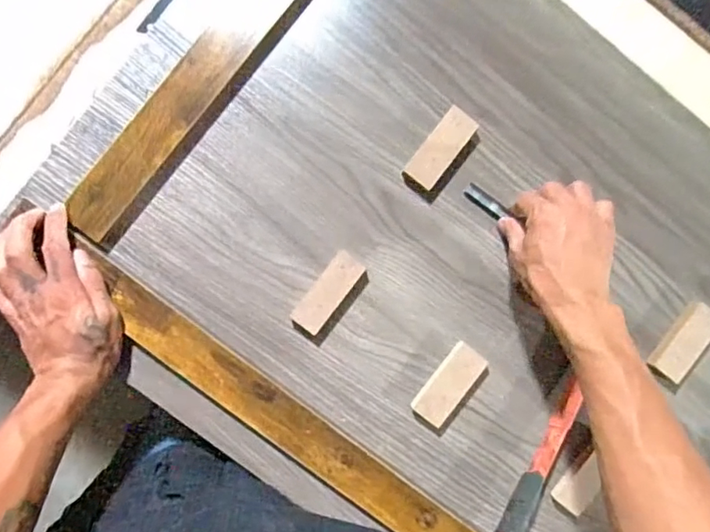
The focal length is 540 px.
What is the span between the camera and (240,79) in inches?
19.92

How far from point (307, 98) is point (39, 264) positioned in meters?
0.274

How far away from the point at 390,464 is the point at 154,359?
244mm

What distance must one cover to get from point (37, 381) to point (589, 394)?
45.2cm

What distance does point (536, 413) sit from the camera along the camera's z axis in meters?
0.525

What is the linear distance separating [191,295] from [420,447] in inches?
10.50

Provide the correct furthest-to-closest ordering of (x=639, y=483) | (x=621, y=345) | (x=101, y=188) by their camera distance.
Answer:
(x=101, y=188) > (x=621, y=345) > (x=639, y=483)

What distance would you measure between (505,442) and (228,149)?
0.393 meters

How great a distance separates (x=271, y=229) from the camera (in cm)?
51.9

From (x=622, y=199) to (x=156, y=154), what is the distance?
45.3 centimetres

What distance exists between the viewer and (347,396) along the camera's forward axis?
0.526m

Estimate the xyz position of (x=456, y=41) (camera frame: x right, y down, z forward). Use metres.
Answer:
(0.098, -0.217, 0.515)

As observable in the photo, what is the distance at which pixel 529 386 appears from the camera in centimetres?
52.7

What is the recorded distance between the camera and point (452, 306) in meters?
0.527

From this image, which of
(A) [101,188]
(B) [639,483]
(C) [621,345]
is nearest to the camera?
(B) [639,483]

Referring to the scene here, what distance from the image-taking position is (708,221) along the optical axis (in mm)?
539

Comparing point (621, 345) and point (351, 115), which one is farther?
point (351, 115)

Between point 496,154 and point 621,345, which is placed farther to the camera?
point 496,154

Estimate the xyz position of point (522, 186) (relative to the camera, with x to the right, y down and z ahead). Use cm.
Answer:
(16.4, -7.8, 51.8)

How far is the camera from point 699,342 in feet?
1.715

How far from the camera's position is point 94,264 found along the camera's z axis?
0.495 meters

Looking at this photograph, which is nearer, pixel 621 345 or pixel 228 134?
pixel 621 345

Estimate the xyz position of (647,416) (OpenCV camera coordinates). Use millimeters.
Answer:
(204, 106, 366)
